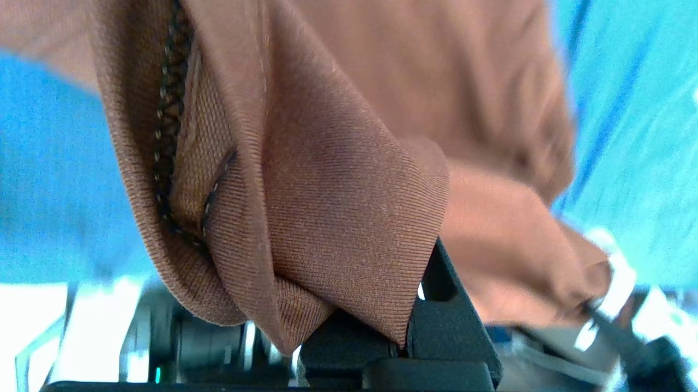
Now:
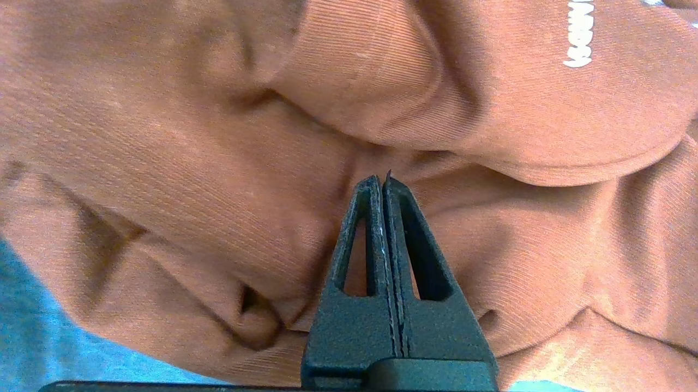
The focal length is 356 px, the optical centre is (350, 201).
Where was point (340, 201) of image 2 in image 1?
out of view
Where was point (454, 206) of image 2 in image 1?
out of view
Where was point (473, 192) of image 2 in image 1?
out of view
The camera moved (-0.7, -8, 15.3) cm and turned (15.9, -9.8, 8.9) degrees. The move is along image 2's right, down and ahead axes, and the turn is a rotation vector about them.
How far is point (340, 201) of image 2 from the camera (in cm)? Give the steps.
Same point in image 1: out of view, so can't triangulate
Estimated depth ≈ 12.1 cm
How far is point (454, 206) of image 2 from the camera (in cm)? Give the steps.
Same point in image 1: out of view, so can't triangulate
Estimated depth ≈ 12.6 cm
